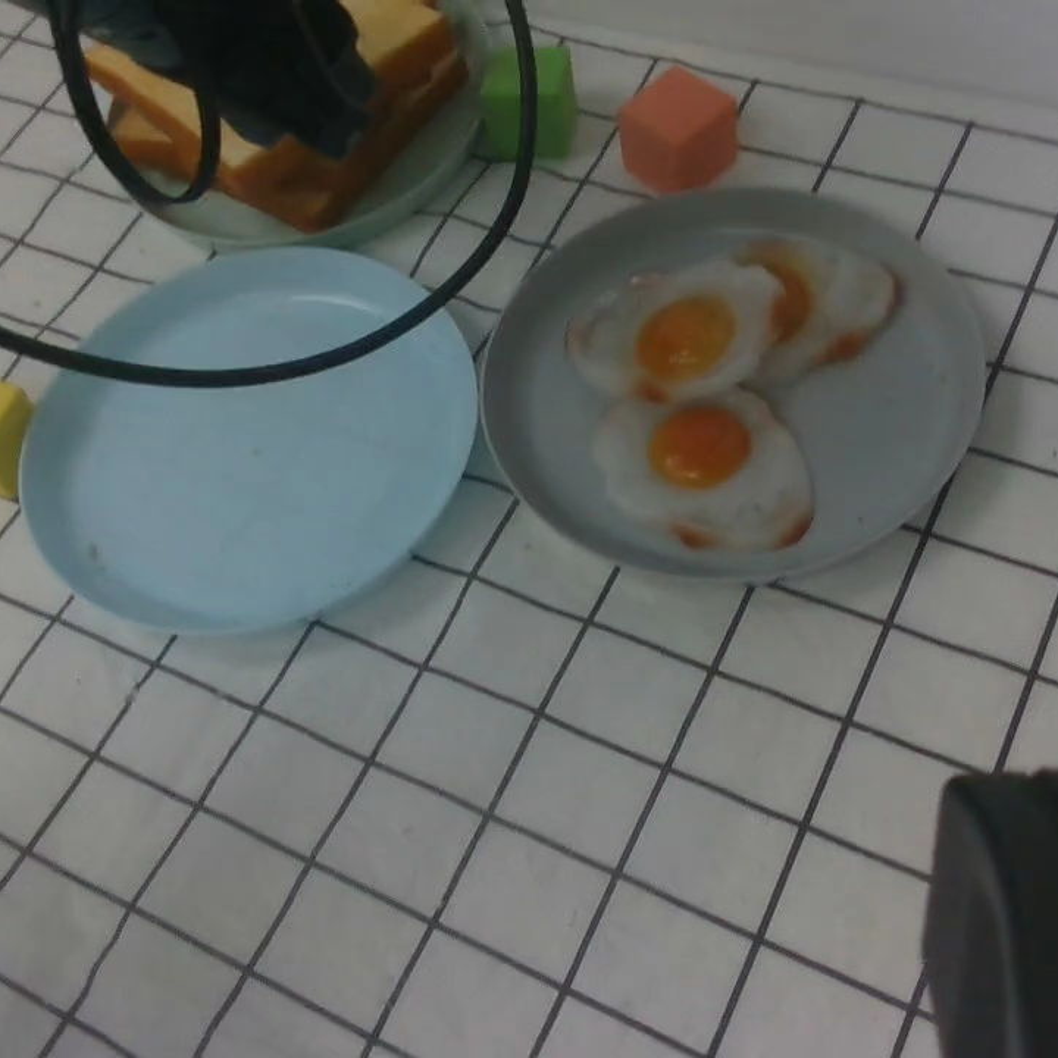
What's the actual width across the grey plate located at (x=876, y=413)?
(A) 19 centimetres (B) 35 centimetres
Answer: A
What's the actual width across the pink cube?
(A) 5 centimetres (B) 2 centimetres (C) 3 centimetres
Answer: A
camera to the grey plate located at (x=876, y=413) distance pls
(A) 31 centimetres (B) 50 centimetres
Answer: B
